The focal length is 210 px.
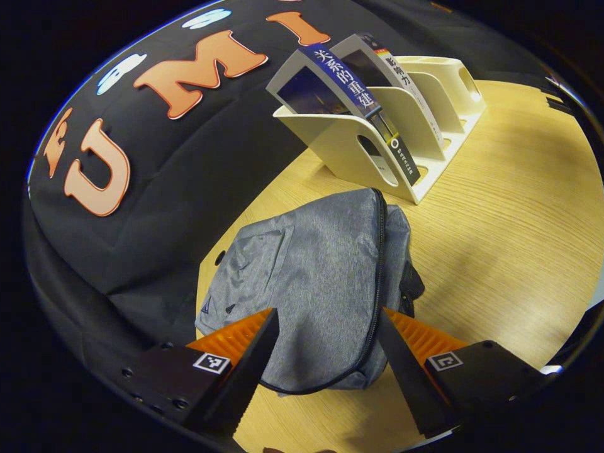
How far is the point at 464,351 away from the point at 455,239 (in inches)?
5.81

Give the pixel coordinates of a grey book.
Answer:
(389, 66)

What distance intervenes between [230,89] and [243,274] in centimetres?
63.8

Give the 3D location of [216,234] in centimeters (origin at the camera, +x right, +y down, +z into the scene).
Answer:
(-33.6, 3.3, 74.0)

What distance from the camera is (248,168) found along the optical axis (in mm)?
670

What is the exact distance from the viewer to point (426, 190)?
21.7 cm

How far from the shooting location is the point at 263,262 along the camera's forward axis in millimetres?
331

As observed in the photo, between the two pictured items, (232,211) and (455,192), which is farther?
(232,211)

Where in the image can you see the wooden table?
(512, 239)

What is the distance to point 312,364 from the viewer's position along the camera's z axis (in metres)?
0.145

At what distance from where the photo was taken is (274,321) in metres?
0.135

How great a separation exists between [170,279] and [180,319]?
217mm

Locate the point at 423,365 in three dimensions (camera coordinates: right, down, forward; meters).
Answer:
(0.053, 0.073, 0.057)

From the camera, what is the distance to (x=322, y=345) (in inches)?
6.07

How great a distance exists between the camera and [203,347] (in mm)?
81

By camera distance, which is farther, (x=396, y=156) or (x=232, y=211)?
(x=232, y=211)

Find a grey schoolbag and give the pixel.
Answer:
(311, 276)

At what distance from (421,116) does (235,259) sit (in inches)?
17.80

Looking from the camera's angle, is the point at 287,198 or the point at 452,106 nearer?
the point at 452,106

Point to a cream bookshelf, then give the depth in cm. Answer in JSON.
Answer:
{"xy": [350, 153], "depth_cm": 25.5}

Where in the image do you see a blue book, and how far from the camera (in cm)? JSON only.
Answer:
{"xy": [355, 89], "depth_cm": 16.4}

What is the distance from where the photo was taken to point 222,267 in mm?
446
